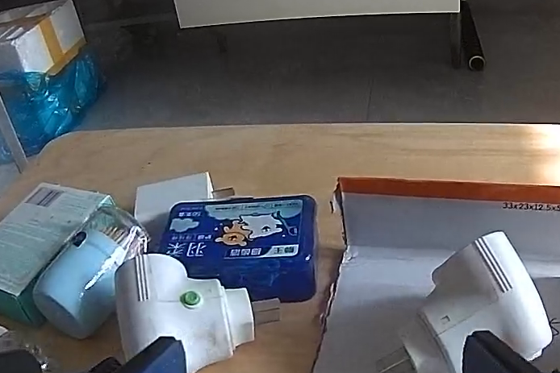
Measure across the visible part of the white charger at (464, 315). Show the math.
Actual size ≈ 6.3 cm
Edges: (401, 344), (534, 285)
Apparent size = sqrt((534 - 401)^2 + (344 - 285)^2) = 145 px
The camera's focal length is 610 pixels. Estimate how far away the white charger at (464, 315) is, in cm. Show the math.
Depth = focal length * actual size / apparent size = 610 * 6.3 / 145 = 26.5 cm
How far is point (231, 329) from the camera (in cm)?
28.1
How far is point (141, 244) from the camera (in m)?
0.330
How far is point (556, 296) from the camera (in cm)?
29.6
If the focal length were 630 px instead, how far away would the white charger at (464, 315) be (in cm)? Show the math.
Depth = focal length * actual size / apparent size = 630 * 6.3 / 145 = 27.4 cm
